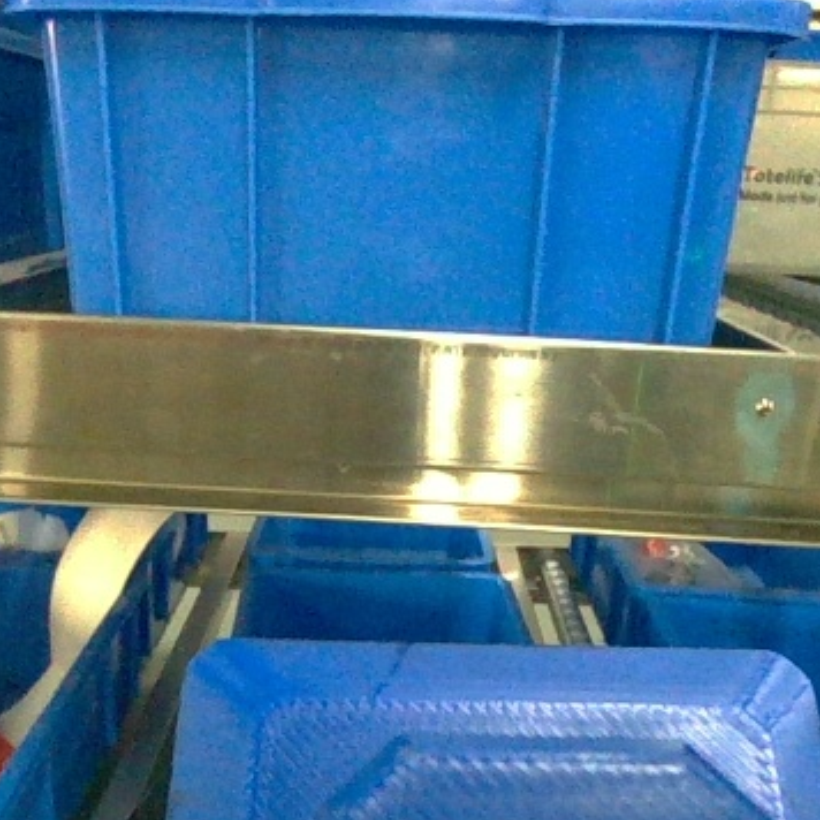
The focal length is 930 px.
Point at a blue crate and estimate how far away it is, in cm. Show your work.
Pixel: (323, 203)
Edge pixels: (58, 140), (737, 171)
Span in the image = √((737 - 58)² + (171 - 140)²) = 680 px
Physical span ≈ 31.3 cm
Depth = focal length × physical span / span in the image = 930 × 31.3 / 680 = 42.8 cm
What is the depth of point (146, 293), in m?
0.455
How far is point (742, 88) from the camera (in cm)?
41.6
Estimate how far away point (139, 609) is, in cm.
116.2
